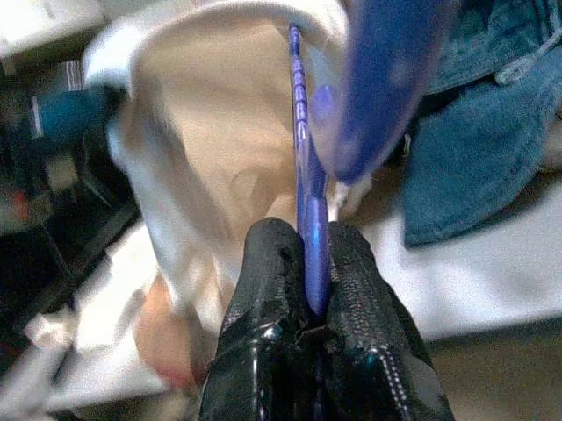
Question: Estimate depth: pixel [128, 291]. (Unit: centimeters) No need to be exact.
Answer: Roughly 58 cm.

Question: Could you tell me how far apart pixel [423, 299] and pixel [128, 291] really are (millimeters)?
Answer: Roughly 493 mm.

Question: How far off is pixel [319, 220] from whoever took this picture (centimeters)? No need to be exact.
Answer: Roughly 7 cm.

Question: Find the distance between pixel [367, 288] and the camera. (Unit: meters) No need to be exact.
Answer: Roughly 0.06 m.

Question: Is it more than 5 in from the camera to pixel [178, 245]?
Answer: Yes.

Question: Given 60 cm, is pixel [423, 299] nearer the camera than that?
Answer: Yes.

